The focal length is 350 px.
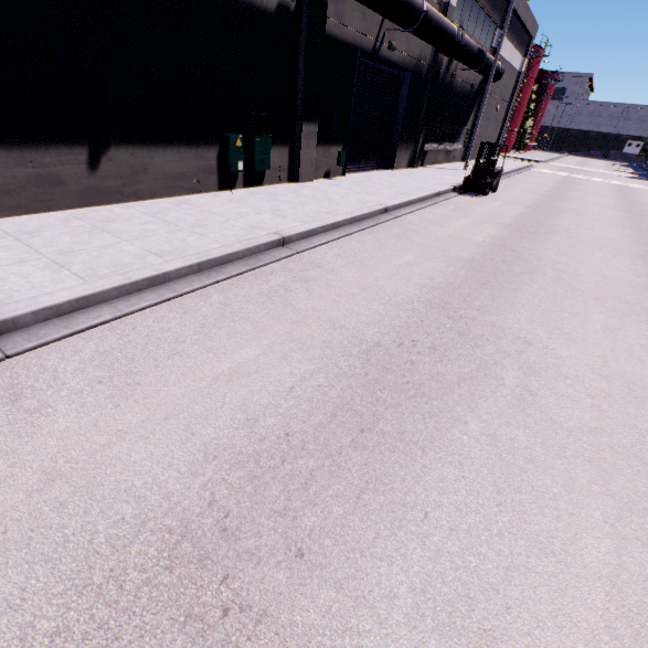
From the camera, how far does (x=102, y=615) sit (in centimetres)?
206

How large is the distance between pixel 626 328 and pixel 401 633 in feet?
21.3

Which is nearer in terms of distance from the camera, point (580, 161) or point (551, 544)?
point (551, 544)

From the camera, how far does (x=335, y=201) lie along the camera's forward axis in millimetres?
11113

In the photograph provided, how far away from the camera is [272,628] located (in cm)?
209

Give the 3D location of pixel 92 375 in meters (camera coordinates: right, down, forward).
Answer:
(-2.46, 0.55, 3.76)

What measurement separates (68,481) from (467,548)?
308cm

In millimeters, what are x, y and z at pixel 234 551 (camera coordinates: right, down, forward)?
(-617, 1575, 2430)

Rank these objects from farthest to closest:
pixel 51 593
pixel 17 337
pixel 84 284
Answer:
pixel 84 284
pixel 17 337
pixel 51 593

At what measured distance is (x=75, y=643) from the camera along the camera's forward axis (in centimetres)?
195

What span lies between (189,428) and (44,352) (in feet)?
6.97

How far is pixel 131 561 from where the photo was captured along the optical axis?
7.60 feet

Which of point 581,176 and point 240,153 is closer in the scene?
point 240,153

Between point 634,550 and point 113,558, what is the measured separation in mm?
3839

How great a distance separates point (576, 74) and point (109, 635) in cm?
11360

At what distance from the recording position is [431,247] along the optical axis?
891 centimetres

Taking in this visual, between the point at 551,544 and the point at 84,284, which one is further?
the point at 84,284

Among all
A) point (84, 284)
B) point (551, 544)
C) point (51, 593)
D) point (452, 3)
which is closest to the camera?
point (51, 593)

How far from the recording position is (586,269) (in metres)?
8.70

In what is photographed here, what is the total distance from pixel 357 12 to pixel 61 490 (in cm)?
1610

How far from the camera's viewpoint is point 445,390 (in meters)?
4.16

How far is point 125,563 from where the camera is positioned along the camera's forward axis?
2.30 metres

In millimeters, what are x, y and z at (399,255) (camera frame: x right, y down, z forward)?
(1734, -1572, 8145)
